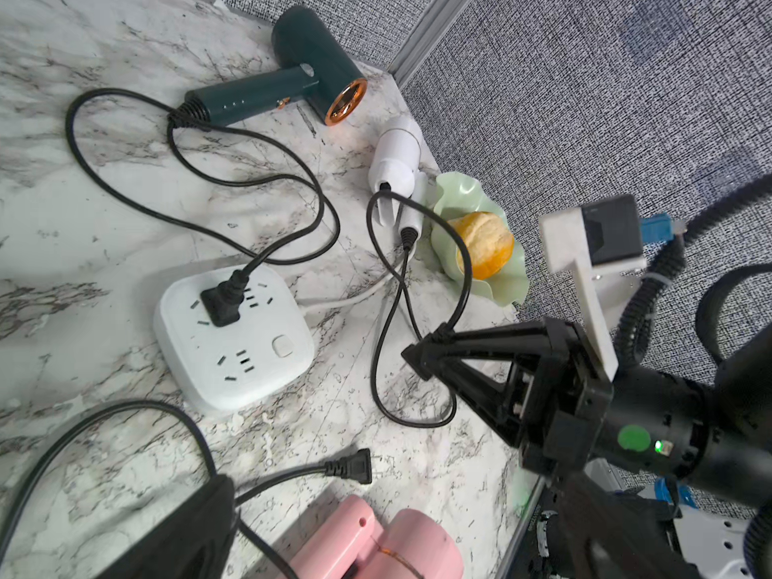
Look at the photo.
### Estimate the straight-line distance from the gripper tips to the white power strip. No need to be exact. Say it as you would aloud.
one hundred eighty-one millimetres

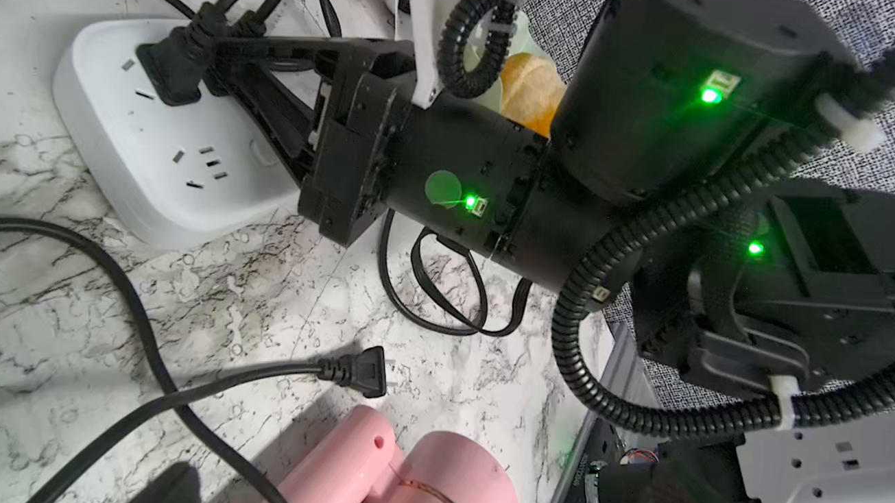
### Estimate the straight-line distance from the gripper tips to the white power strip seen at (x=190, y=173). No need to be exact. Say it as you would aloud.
one hundred sixty millimetres

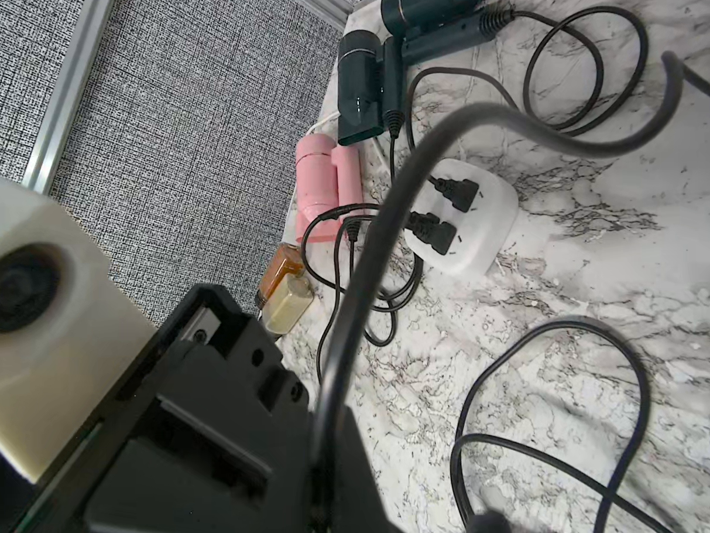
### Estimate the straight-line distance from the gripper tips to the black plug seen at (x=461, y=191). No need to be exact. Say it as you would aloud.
three hundred four millimetres

